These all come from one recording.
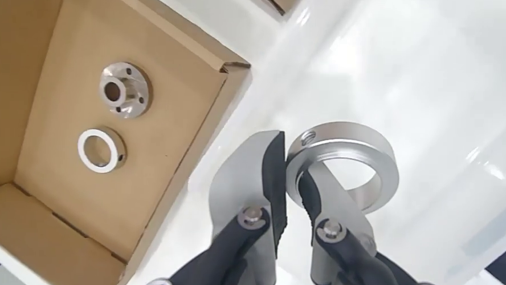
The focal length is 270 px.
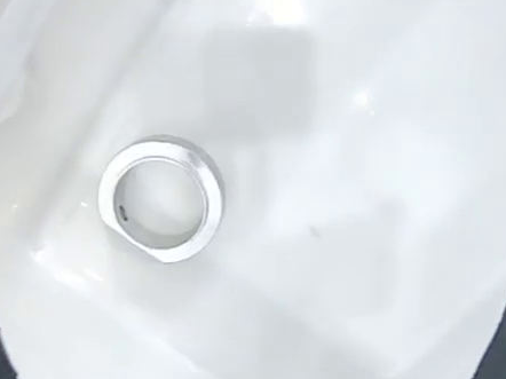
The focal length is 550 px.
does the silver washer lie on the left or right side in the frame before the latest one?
left

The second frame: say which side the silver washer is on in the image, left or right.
left

